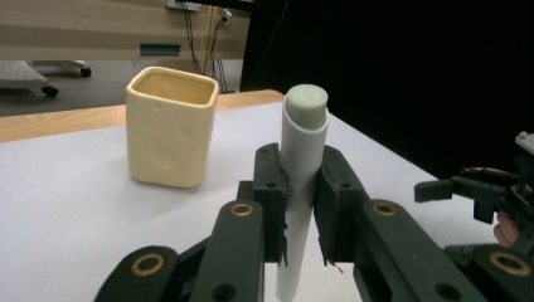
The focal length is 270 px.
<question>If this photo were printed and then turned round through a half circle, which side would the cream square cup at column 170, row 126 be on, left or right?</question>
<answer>right</answer>
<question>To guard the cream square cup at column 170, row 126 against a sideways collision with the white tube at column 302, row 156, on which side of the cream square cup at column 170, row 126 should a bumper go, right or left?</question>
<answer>right</answer>
